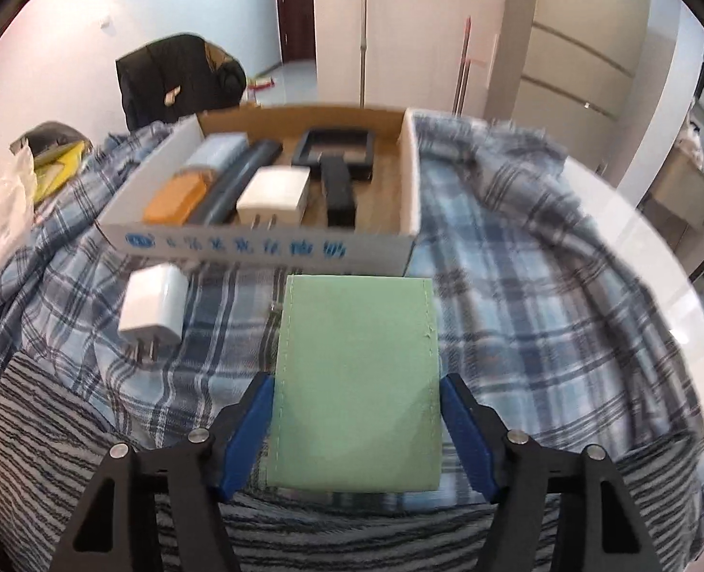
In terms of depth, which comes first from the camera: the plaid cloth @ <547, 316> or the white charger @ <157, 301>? The white charger.
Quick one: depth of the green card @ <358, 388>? 11.0 centimetres.
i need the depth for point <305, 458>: 9.6 centimetres.
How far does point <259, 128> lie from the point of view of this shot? 27.7 centimetres.
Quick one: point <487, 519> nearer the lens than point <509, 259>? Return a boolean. True
